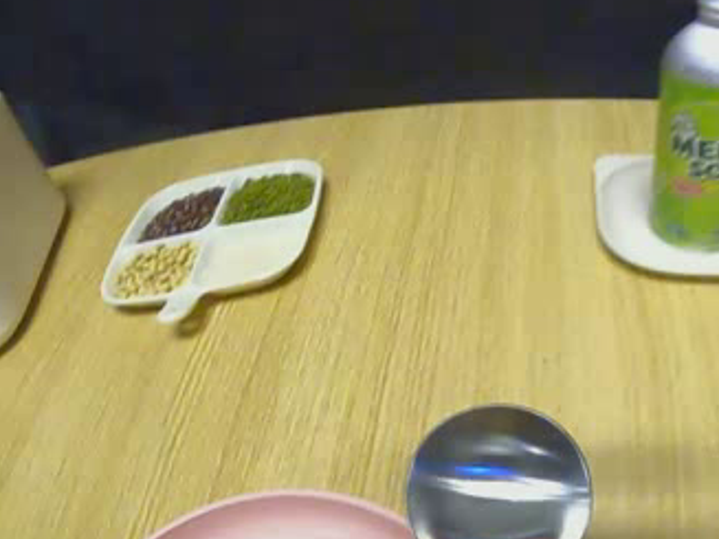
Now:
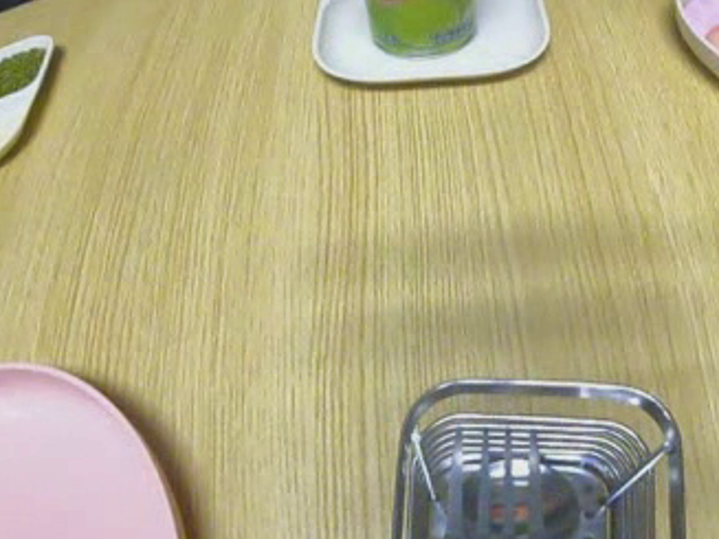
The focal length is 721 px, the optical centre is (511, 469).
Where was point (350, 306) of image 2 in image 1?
[661, 492]
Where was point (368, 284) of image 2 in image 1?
[676, 472]
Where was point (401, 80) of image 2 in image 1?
[684, 272]
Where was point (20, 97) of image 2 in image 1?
[294, 222]
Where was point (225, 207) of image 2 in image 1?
[533, 375]
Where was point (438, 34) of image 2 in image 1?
out of view
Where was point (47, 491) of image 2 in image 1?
out of view
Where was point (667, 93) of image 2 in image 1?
out of view
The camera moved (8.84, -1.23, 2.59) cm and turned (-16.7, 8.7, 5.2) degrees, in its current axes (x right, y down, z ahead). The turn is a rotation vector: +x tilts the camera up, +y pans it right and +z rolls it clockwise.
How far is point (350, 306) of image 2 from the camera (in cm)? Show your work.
Match in image 1: (661, 492)
Lens distortion: too large to triangulate
Depth by eye: about 30.4 cm
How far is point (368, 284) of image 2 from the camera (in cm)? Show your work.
Match in image 1: (676, 472)
Lens distortion: too large to triangulate
Depth by eye: about 30.7 cm
